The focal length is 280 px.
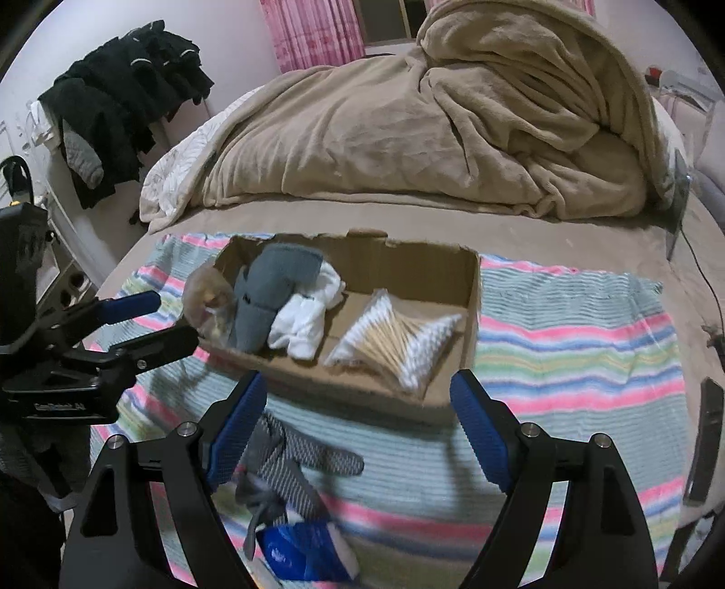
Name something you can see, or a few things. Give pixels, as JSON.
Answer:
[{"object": "matt brown cardboard box", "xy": [469, 290]}]

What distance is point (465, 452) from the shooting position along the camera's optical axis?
0.547ft

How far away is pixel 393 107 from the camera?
35.9 cm

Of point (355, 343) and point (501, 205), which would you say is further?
point (501, 205)

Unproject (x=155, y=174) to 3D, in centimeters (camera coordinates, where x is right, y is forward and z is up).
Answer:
(-61.6, 62.0, 37.0)

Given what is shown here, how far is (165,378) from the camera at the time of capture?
0.24 meters

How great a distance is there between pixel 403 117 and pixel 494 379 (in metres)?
0.38

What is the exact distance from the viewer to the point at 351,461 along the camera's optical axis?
174 mm

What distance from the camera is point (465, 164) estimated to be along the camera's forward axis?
0.35 metres

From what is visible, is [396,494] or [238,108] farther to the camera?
[238,108]

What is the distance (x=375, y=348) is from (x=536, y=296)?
179 mm

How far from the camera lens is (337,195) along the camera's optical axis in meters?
0.46

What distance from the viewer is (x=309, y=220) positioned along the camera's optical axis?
44.8 centimetres

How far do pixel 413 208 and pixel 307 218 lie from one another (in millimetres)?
176

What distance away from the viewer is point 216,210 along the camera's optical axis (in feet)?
1.84

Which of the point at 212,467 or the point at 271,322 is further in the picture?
the point at 271,322

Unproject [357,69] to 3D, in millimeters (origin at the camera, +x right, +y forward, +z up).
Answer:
(-3, 501, 540)

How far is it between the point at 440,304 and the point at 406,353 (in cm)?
7.8
